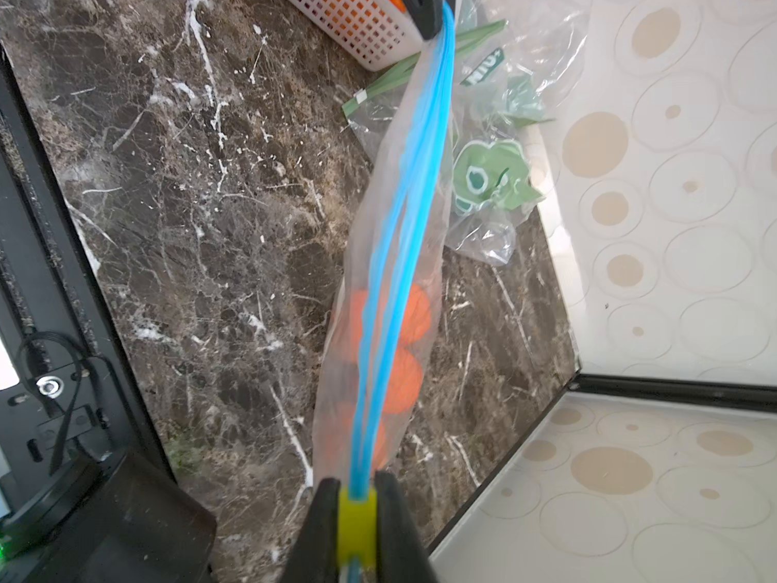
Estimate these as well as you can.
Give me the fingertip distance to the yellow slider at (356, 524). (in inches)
Something like 0.6 in.
